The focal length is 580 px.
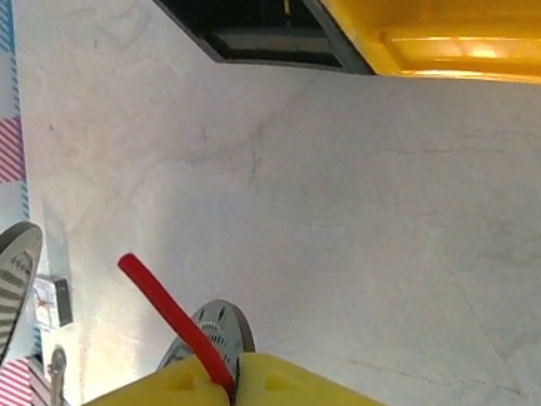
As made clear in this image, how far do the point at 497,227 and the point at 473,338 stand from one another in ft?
0.189

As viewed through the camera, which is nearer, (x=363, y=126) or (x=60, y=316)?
(x=363, y=126)

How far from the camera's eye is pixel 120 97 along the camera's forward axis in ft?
1.642

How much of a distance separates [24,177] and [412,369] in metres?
0.623

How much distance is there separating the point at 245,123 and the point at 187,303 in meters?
0.173

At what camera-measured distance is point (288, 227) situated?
0.371 meters

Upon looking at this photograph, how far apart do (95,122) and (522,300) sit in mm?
413

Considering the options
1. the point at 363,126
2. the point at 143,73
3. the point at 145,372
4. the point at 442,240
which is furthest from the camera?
the point at 145,372

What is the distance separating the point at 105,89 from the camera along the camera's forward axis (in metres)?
0.520

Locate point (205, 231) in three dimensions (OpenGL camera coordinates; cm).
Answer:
(-5.0, -2.1, -44.0)

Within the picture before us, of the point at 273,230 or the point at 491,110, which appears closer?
the point at 491,110

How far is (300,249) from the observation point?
0.367 meters

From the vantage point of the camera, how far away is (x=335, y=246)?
0.343m

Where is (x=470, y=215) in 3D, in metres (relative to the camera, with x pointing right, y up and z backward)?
(0.092, -0.005, -0.276)

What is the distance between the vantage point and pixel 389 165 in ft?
0.997

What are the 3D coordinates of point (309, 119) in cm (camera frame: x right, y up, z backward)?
(2.2, 4.9, -34.0)

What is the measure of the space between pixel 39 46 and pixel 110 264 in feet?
0.842

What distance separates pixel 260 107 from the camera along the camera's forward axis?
1.210ft

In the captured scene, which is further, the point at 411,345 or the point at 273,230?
the point at 273,230

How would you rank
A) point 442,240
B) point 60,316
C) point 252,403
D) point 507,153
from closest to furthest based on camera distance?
point 252,403
point 507,153
point 442,240
point 60,316

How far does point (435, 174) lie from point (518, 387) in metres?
0.103

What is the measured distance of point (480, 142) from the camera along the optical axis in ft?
0.870

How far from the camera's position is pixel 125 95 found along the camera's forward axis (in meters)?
0.493
